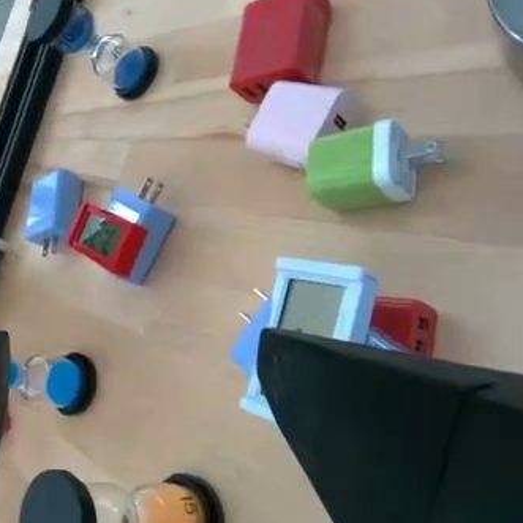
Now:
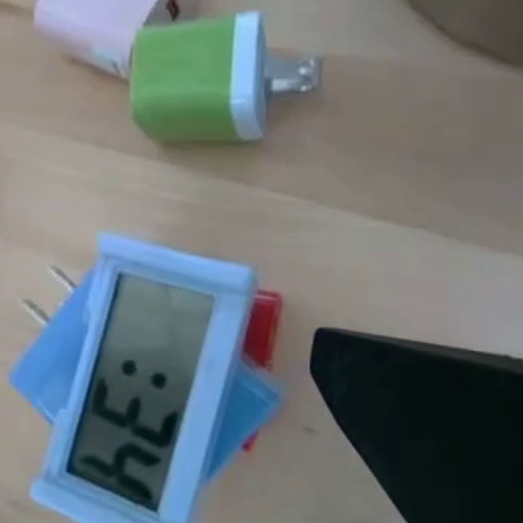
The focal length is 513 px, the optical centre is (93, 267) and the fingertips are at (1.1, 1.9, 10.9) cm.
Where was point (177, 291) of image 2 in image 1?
[324, 287]
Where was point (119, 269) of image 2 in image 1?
[289, 276]
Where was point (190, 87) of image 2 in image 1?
[346, 171]
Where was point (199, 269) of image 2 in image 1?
[333, 269]
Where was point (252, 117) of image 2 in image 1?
[393, 186]
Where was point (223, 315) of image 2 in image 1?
[349, 296]
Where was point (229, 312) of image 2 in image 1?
[352, 293]
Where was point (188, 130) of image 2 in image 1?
[352, 199]
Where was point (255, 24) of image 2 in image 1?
[386, 127]
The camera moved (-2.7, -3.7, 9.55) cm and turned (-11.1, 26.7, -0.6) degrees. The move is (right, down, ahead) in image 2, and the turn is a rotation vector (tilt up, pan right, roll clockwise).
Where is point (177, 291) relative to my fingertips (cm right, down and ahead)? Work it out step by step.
In image 1: (324, 287)
Lens distortion: small
With the camera's turn undone = (324, 287) rotated by (11.1, -26.7, 0.6) degrees = (72, 189)
Parallax in x = 72 - 177 = -105 px
Pixels from centre = 72 - 93 = -21 px
Depth = (focal length · move right - pixels from centre · move ahead) / parallax = (513 · (-2.7) - (-21) · 9.55) / (-105) = (-1385.1 - (-200.55)) / (-105) = -1184.55 / (-105) = 11.3 cm
Right of the camera = (x - centre x) · depth / focal length = (177 - 93) · 11.3 / 513 = 1.9 cm
Down from the camera = (y - centre y) · depth / focal length = (291 - 267) · 11.3 / 513 = 0.5 cm
From the fingertips = (right, down, depth) - fingertips = (1.9, 0.5, 11.3) - (1.1, 1.9, 10.9) = (0.8, -1.4, 0.4) cm
Would the fingertips close on that exact spot? maybe
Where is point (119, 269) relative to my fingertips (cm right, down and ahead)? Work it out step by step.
In image 1: (289, 276)
Lens distortion: small
With the camera's turn undone = (289, 276) rotated by (11.1, -26.7, 0.6) degrees = (42, 177)
Parallax in y = 177 - 269 = -92 px
Pixels from centre = 177 - 267 = -90 px
Depth = (focal length · move down - pixels from centre · move ahead) / parallax = (513 · (-3.7) - (-90) · 9.55) / (-92) = (-1898.1 - (-859.5)) / (-92) = -1038.6 / (-92) = 11.3 cm
Right of the camera = (x - centre x) · depth / focal length = (119 - 93) · 11.3 / 513 = 0.6 cm
Down from the camera = (y - centre y) · depth / focal length = (269 - 267) · 11.3 / 513 = 0.0 cm
From the fingertips = (right, down, depth) - fingertips = (0.6, 0.0, 11.3) - (1.1, 1.9, 10.9) = (-0.5, -1.9, 0.4) cm
Would the fingertips close on that exact spot? maybe
